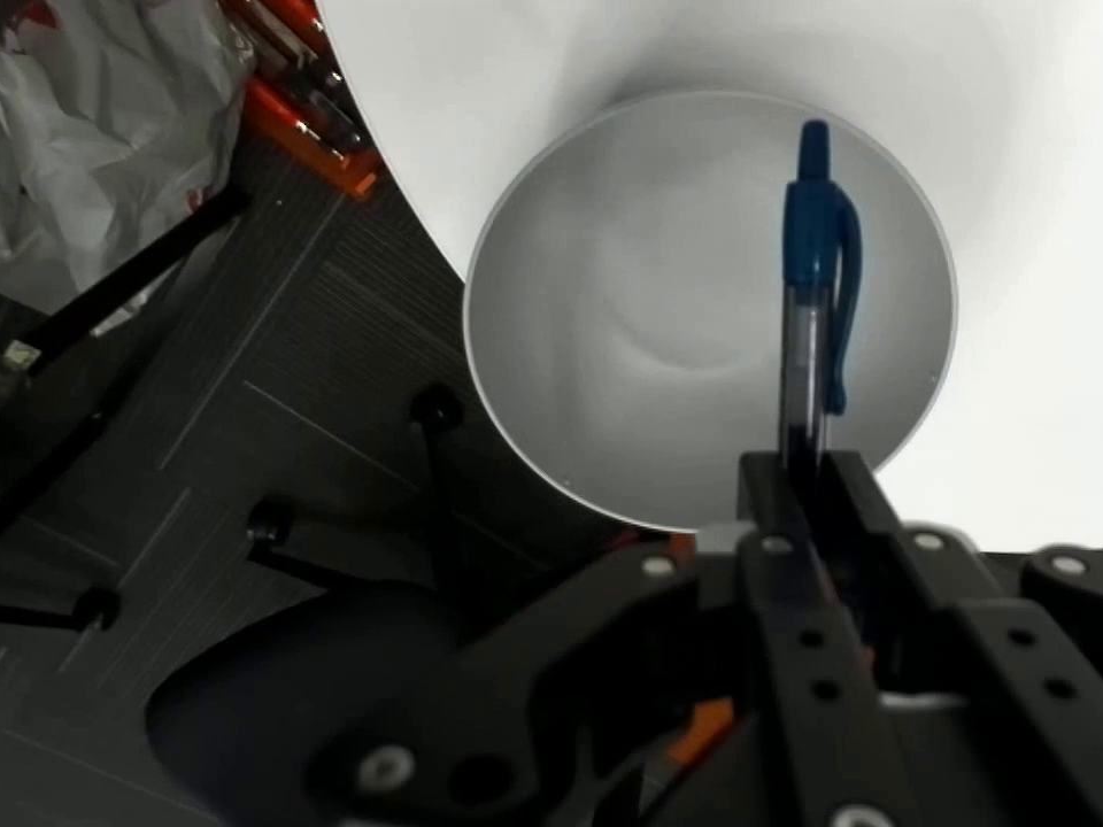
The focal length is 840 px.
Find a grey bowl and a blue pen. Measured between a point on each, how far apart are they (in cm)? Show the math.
Grey bowl: at (626, 265), depth ≈ 34.7 cm
Blue pen: at (820, 222), depth ≈ 16.5 cm
Difference in the image plane ≈ 4.8 cm
Depth difference = 34.7 - 16.5 = 18.2 cm
Distance = √(difference in the image plane² + depth difference²) = √(4.8² + 18.2²) = 18.8 cm
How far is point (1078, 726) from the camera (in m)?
0.081
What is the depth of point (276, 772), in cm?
109.2
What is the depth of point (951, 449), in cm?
41.1
